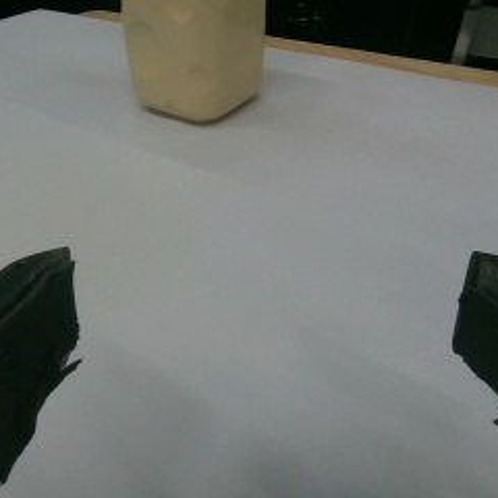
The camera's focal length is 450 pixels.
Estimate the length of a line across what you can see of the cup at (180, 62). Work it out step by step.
Real size ≈ 9.7 cm
Edge pixels: (129, 62), (262, 62)
Apparent size = 262 - 129 = 133 px
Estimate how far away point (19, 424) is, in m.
0.070
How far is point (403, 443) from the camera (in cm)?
14.9
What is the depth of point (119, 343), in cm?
18.5
